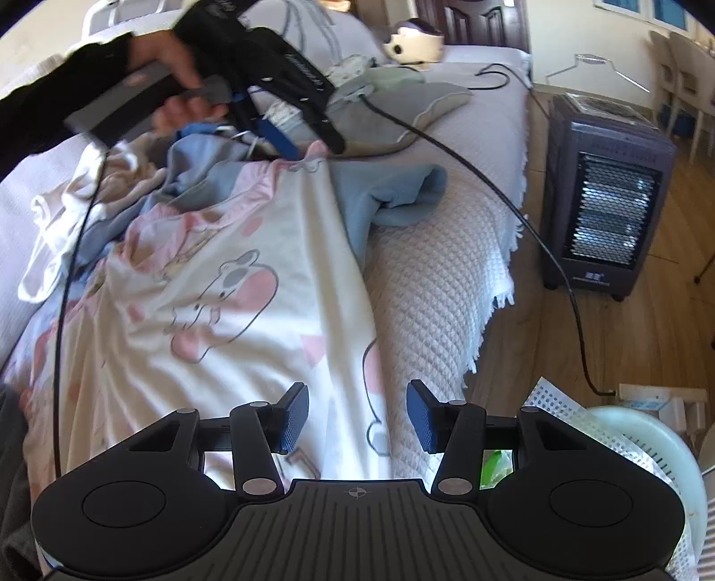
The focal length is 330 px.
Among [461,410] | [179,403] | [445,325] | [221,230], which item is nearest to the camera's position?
[461,410]

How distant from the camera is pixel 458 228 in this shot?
0.293 meters

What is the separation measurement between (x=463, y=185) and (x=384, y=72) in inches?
15.20

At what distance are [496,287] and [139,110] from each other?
0.388 metres

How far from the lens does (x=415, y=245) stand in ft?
0.885

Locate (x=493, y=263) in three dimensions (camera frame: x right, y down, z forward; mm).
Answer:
(143, -49, 334)

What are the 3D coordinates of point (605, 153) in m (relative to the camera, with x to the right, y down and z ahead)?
(0.450, -0.286, 0.436)

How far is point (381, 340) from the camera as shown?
0.226m

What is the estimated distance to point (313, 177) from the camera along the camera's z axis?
0.951 ft

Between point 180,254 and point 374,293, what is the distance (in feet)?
0.657

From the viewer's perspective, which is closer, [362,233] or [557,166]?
[362,233]

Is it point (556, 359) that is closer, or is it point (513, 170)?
point (513, 170)

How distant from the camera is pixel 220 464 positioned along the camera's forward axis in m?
0.178

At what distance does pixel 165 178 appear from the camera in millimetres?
442

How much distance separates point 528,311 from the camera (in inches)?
27.43

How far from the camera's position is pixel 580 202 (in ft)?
1.739

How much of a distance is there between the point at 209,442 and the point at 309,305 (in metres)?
0.145

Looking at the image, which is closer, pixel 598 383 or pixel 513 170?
pixel 513 170

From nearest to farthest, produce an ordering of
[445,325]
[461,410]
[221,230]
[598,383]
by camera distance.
[461,410]
[445,325]
[221,230]
[598,383]

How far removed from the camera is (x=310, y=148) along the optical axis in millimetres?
321

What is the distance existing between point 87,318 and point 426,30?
1.514 meters

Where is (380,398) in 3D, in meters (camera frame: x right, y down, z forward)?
(0.012, 0.050, 0.183)
